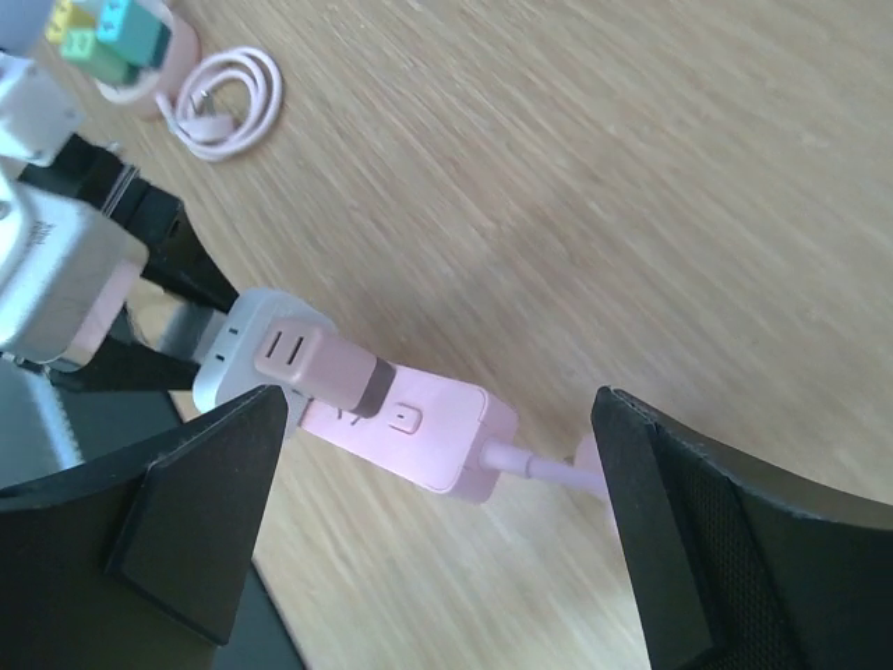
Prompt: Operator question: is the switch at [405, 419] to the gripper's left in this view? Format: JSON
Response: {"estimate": true}

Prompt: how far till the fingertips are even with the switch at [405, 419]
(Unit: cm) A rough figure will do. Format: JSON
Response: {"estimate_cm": 3}

